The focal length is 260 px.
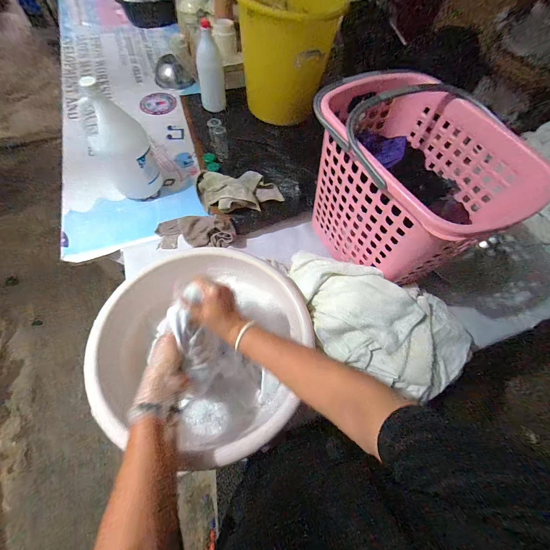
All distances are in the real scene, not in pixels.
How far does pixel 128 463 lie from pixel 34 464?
51.78 inches

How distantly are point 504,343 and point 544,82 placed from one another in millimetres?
904

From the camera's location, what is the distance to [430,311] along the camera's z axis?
23.16 inches

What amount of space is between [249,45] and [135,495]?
1.068m

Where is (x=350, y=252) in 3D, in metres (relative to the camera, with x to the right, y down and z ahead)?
(0.193, -0.058, 0.661)

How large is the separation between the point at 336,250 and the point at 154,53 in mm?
1441

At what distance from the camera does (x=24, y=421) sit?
1.195 m

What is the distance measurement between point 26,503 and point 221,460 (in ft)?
4.304

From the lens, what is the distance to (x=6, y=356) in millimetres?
1298

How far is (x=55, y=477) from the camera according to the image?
1118mm

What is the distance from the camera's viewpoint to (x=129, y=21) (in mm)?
1467

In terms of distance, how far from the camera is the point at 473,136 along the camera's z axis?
1.816 feet

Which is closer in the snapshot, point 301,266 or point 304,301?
point 304,301

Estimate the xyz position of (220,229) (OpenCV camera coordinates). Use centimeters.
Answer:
(-15.7, -12.9, 74.1)

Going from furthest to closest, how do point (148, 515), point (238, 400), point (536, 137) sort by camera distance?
point (536, 137), point (238, 400), point (148, 515)

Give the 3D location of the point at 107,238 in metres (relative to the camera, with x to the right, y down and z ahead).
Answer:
(-0.521, -0.113, 0.804)

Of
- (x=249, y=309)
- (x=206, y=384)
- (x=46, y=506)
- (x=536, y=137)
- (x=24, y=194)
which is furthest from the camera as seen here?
(x=24, y=194)

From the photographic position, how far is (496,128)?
0.523 m

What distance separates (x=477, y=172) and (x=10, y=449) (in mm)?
1963

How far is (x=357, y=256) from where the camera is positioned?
0.644 meters

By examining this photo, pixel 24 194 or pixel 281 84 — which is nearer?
pixel 281 84

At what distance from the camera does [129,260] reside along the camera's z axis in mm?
731
